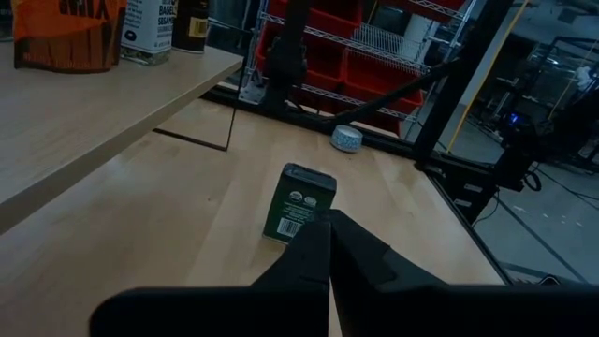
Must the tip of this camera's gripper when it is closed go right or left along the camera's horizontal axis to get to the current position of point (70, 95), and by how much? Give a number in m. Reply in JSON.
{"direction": "left", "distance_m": 0.143}

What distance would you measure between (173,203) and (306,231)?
0.974ft

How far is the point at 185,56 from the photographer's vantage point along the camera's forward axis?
0.335m

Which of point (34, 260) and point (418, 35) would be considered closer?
point (34, 260)

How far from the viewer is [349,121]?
701mm

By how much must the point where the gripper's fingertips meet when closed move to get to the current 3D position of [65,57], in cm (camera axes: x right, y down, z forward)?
(-16.2, -9.2, 8.3)

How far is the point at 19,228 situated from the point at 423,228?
47.2 centimetres

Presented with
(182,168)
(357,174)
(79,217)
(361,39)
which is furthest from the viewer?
(361,39)

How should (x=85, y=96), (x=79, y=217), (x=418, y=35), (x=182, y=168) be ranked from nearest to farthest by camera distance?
(x=85, y=96), (x=79, y=217), (x=182, y=168), (x=418, y=35)

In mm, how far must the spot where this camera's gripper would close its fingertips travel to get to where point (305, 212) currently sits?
207

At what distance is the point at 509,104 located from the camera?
3.565 m

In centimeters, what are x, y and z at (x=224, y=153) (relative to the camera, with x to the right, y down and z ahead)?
(-12.2, -2.7, 47.7)

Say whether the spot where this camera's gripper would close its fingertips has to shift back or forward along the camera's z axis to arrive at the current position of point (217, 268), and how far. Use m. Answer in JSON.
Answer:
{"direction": "forward", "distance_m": 0.172}

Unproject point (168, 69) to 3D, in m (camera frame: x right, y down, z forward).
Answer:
(-0.119, -0.091, 0.270)

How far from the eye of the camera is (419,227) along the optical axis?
458mm

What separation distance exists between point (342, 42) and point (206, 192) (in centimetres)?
193.3

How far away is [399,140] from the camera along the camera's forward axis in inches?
30.10

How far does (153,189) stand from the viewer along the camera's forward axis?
353 mm

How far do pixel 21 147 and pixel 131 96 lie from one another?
85 mm

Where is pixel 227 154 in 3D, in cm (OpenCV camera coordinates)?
(-11.7, -2.6, 48.1)

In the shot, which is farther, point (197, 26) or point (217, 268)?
point (197, 26)

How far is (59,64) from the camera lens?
0.191 metres

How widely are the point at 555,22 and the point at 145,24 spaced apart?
15.422ft

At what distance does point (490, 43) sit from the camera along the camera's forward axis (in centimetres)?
62.0

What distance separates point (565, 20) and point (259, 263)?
15.446ft

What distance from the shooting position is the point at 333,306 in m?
0.279
